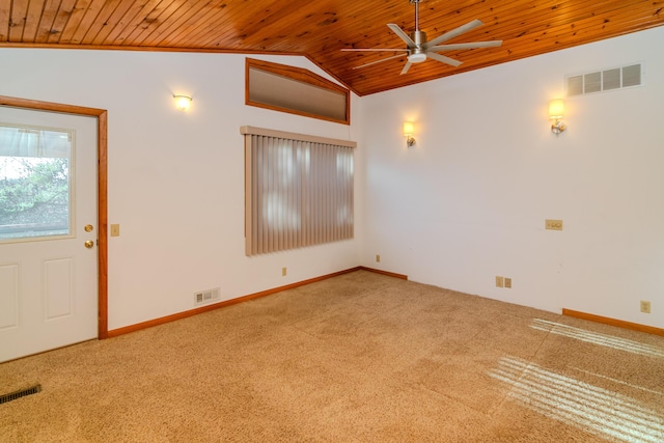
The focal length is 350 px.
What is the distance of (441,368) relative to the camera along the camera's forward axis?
2771mm

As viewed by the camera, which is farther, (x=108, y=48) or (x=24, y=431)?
(x=108, y=48)

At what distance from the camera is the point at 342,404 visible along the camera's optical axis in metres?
2.31

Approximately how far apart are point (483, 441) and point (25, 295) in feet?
11.9

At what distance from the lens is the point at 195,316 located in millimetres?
3902

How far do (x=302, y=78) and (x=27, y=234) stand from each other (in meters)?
3.73

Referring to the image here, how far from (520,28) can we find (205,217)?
396cm

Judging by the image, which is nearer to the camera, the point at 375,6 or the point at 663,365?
the point at 663,365

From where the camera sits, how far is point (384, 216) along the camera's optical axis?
224 inches

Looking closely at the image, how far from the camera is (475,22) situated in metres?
2.42

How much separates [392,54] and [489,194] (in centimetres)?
220

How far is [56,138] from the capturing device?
3066mm

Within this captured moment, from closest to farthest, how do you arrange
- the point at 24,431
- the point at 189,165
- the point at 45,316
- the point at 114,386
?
the point at 24,431 < the point at 114,386 < the point at 45,316 < the point at 189,165

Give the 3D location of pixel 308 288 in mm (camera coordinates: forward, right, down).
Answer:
(4984, -334, 964)

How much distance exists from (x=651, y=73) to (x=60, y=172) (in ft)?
18.4

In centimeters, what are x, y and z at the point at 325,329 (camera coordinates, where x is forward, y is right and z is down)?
(355, -7, 110)

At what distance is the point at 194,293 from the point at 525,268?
12.9ft

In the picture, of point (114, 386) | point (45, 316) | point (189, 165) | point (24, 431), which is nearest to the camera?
point (24, 431)

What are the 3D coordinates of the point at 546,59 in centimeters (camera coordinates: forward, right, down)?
(398, 244, -185)

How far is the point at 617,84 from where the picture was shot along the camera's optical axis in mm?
3561

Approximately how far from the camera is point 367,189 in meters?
5.90

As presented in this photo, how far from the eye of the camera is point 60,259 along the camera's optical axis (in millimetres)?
3119
